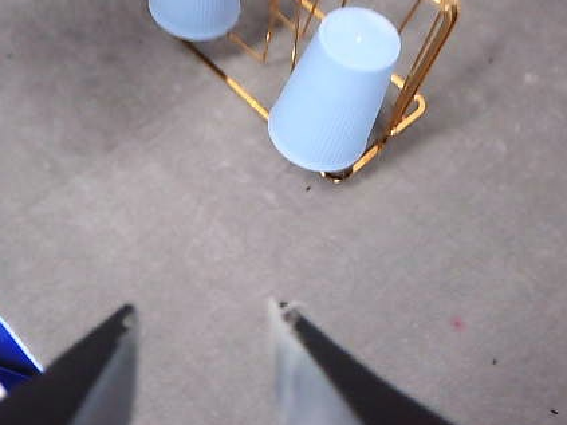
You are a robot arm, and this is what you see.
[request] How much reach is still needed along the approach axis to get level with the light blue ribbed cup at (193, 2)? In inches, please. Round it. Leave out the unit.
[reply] 16
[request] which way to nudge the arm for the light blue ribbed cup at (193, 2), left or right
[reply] left
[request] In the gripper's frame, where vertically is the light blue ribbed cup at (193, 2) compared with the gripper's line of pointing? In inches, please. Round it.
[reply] up by 2
